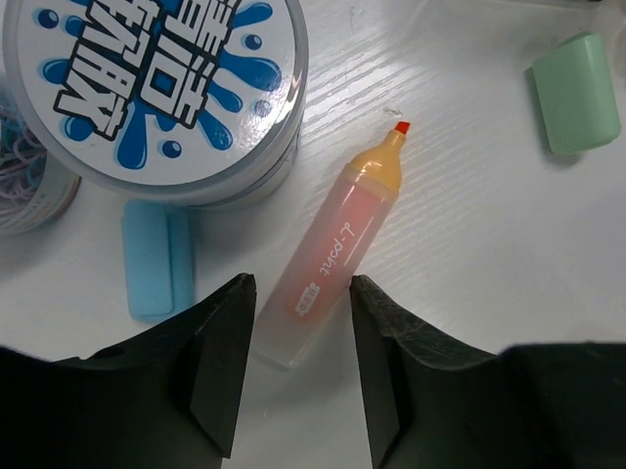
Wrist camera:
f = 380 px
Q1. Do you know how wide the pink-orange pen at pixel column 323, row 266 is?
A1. 2.3 cm

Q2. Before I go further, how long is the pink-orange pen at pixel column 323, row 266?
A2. 10.7 cm

